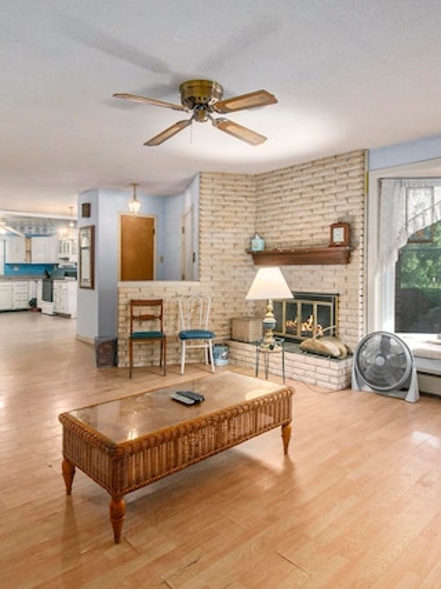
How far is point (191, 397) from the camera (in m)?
2.527
